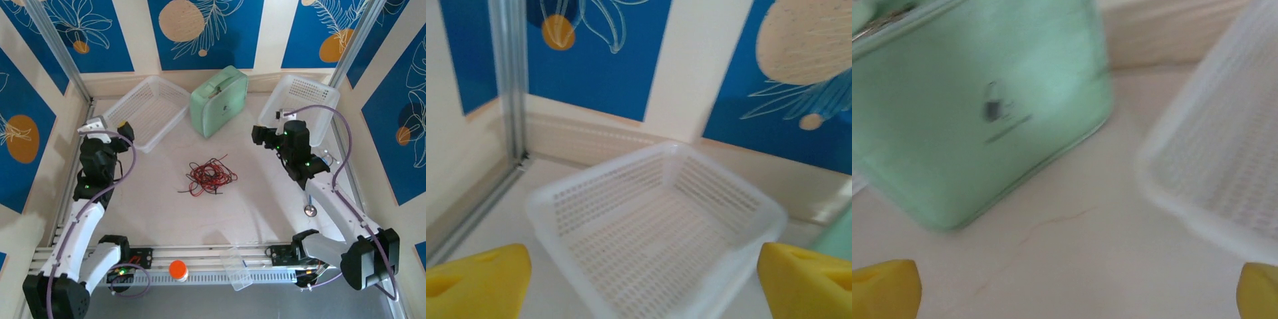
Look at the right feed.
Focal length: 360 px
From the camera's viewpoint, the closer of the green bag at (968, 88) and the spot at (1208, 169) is the green bag at (968, 88).
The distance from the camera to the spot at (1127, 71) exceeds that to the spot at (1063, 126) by 10.8 cm.
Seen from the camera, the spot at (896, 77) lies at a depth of 26.6 cm.
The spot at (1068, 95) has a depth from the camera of 37.9 cm.
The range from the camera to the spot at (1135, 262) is 33.8 cm.
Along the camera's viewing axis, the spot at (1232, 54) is 34.6 cm out.
